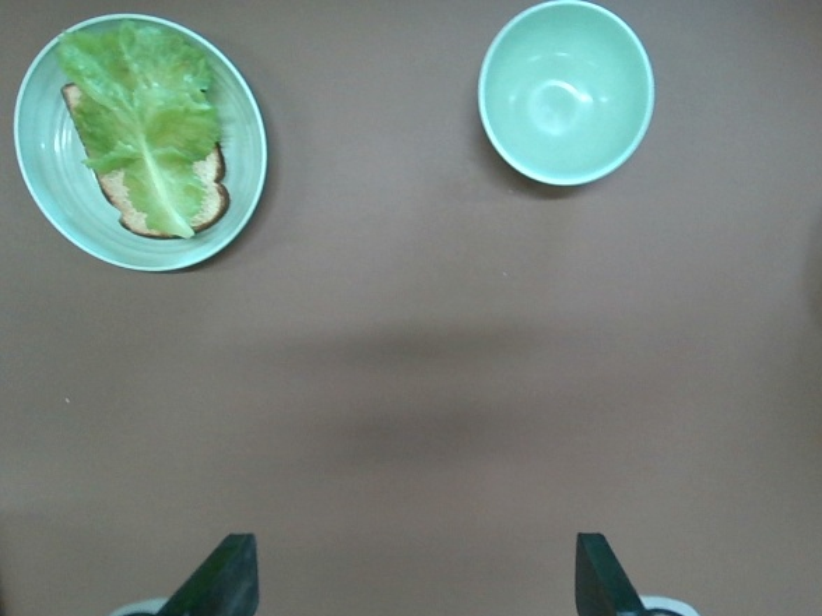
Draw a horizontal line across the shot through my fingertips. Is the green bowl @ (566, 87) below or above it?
above
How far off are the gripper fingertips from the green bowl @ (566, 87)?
40.7 cm
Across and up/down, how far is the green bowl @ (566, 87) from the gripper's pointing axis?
10.5 cm right and 24.7 cm up
